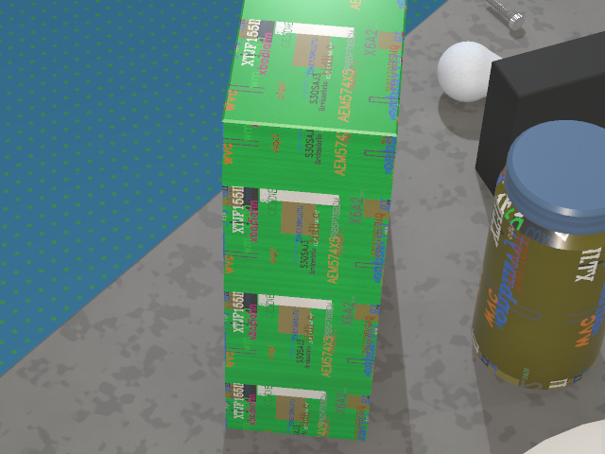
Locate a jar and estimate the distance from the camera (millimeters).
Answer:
(545, 259), 659 millimeters

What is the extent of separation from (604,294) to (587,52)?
147mm

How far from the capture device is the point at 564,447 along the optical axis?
0.692 m

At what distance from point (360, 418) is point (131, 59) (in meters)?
1.260

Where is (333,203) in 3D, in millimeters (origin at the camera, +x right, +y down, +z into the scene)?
(12, -9, 594)

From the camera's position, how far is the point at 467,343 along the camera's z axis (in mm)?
749

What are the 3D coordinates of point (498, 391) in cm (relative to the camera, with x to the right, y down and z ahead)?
(9.1, 7.6, 73.1)

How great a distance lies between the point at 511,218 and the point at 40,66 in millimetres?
1306

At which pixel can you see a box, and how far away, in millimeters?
(307,210), 598 millimeters

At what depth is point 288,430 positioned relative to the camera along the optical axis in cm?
70.9

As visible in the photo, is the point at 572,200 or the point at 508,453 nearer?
the point at 572,200

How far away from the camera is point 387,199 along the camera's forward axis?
590 mm

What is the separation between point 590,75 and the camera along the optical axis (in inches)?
30.05

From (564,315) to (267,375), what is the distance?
0.434ft

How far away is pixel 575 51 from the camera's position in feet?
2.541

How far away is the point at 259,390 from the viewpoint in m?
0.687

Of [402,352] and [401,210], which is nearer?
[402,352]

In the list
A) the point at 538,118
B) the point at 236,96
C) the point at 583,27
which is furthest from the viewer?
the point at 583,27

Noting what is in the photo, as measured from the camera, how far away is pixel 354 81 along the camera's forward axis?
582 mm
